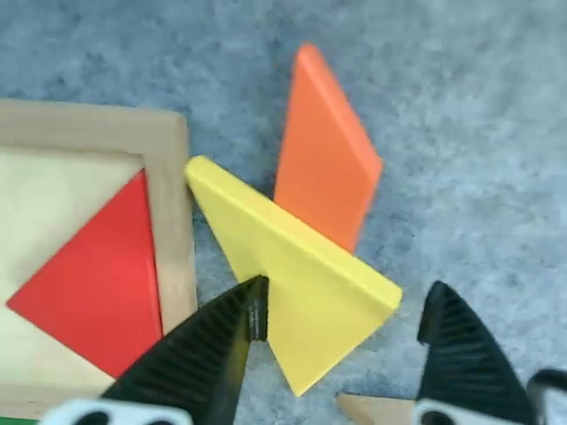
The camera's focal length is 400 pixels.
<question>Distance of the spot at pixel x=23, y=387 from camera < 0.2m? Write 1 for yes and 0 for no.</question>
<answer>1</answer>
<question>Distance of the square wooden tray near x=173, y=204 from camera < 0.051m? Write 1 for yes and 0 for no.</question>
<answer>0</answer>
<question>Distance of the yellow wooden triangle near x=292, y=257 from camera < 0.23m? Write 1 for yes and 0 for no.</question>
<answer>1</answer>
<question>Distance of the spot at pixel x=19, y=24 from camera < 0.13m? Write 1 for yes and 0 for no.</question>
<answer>1</answer>
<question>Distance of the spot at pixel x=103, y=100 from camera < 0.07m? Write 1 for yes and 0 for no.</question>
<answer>0</answer>
